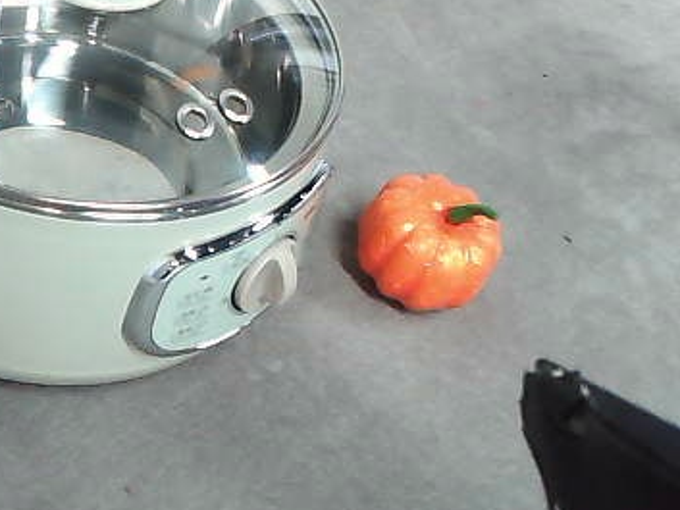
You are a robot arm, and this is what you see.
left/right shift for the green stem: right by 0.124 metres
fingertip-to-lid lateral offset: left by 0.097 metres
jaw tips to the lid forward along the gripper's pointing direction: 0.382 metres
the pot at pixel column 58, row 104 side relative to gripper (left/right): left
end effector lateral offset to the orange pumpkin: right by 0.106 metres
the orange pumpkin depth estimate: 0.479 metres
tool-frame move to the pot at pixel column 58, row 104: left by 0.104 metres / down by 0.048 metres / forward by 0.395 metres
